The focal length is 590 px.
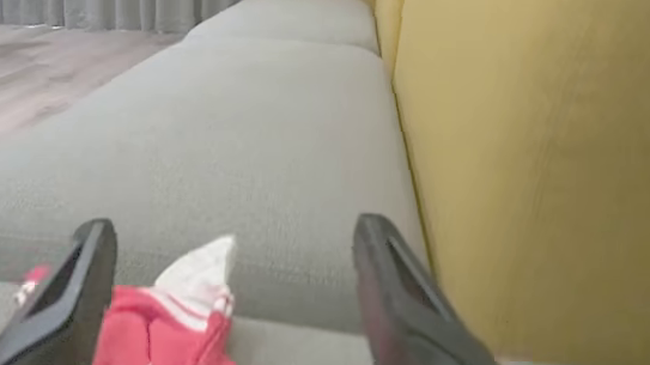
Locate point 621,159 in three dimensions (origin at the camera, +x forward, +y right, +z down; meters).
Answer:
(0.425, 0.194, -0.015)

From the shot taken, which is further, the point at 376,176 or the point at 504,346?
the point at 376,176

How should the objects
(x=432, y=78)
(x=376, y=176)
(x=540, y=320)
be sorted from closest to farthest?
(x=540, y=320) < (x=376, y=176) < (x=432, y=78)

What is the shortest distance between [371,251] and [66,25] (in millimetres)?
4074

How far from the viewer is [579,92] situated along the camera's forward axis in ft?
1.39

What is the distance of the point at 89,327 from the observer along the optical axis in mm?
86

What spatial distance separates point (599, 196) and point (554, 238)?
4.3 cm

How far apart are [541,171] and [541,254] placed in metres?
0.06

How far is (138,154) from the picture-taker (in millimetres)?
665

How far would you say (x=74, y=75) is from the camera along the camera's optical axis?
2.48 meters

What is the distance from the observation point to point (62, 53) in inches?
114.29

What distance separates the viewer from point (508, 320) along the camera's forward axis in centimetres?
49.8

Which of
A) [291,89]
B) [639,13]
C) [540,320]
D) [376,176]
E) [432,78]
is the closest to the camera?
[639,13]

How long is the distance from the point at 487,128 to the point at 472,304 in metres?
0.15

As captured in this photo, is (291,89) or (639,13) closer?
(639,13)

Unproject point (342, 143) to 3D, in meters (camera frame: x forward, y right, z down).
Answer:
(0.795, 0.022, -0.052)

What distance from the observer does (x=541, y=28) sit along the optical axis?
446mm

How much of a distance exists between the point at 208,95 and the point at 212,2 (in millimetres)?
2896

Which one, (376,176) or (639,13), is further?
(376,176)

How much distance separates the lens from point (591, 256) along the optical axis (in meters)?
0.45

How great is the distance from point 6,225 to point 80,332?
1.777 feet

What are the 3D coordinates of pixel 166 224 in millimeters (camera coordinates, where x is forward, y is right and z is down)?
(559, -154, 41)

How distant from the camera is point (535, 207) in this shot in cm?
46.1
